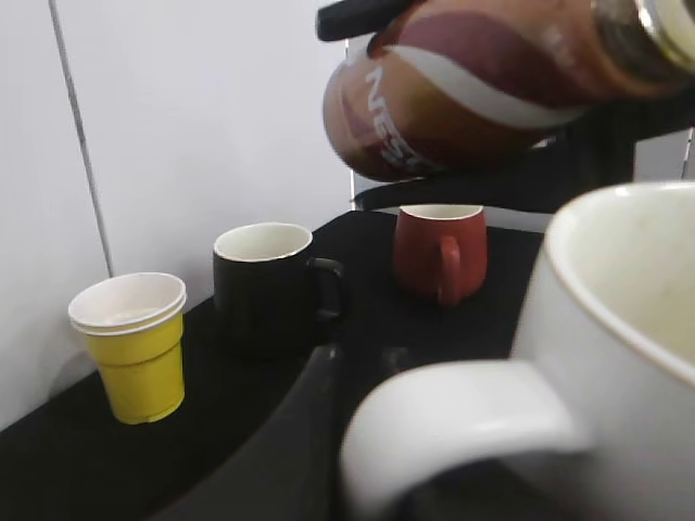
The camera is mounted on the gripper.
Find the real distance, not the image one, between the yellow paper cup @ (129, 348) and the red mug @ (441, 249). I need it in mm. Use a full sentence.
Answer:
The red mug @ (441, 249) lies at a distance from the yellow paper cup @ (129, 348) of about 271 millimeters.
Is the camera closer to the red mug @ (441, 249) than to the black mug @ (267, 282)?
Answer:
no
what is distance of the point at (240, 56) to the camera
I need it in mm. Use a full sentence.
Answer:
The camera sees the point at (240, 56) at a depth of 527 millimeters.
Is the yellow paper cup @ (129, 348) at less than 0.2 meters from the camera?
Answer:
no
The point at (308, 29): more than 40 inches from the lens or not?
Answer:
no
